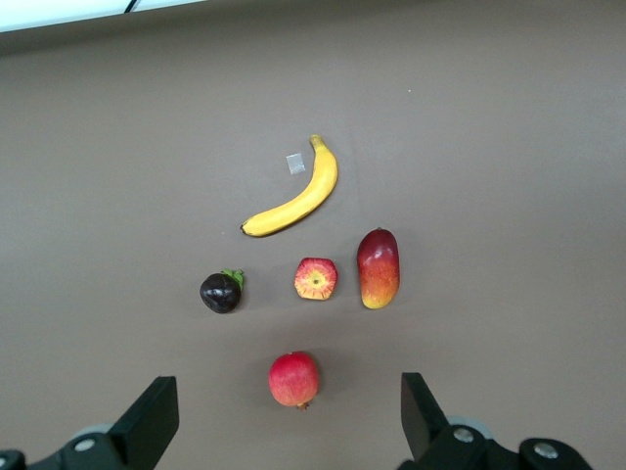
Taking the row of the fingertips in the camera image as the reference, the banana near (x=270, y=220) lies above it.
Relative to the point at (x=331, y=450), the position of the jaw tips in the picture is higher.
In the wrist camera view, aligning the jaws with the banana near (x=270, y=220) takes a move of 2 inches left and 2 inches up.
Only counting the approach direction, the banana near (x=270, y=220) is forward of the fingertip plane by 16 inches.
